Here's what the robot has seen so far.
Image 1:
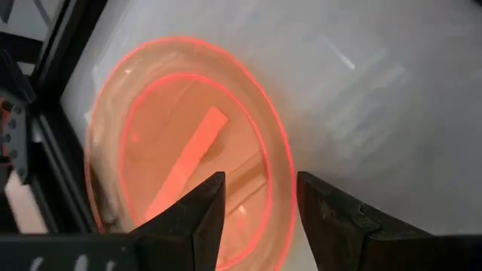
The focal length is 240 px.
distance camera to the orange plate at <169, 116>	17 cm
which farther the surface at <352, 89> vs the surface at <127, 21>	the surface at <127, 21>
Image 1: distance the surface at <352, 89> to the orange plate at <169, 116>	12 cm
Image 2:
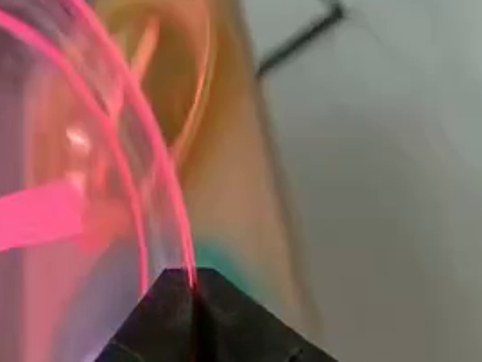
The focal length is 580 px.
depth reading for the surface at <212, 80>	29 cm
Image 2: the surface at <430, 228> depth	37 cm
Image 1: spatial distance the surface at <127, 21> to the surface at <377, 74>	18 cm
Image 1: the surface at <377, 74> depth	11 cm
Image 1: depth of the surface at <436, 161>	10 cm
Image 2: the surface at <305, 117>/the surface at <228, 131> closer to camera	the surface at <228, 131>
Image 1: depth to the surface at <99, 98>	21 cm
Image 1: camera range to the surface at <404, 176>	10 cm
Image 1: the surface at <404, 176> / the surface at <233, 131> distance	9 cm
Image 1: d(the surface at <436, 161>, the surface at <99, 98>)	24 cm
